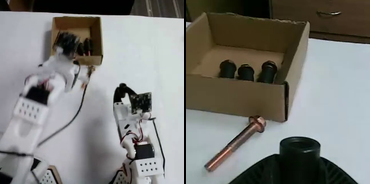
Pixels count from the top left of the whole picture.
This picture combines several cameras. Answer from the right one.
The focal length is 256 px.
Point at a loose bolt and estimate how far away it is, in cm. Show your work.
Position in the image: (236, 143)
Opposite edges: (204, 165), (263, 119)
Span in pixels = √((263 − 204)² + (165 − 119)²) = 75 px
Actual span ≈ 7.3 cm
Distance = focal length × actual span / span in pixels = 256 × 7.3 / 75 = 24.9 cm
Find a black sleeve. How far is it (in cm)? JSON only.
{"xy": [298, 159], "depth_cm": 12.3}
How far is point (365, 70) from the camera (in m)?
0.377
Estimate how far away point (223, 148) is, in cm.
25.6
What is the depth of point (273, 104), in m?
0.269
